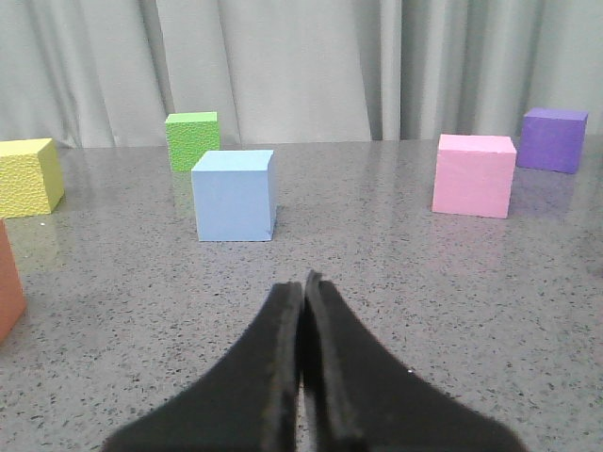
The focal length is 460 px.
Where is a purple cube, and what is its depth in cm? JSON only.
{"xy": [551, 132], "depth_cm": 51.7}
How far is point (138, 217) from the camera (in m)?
0.432
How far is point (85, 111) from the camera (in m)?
0.681
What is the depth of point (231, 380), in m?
0.072
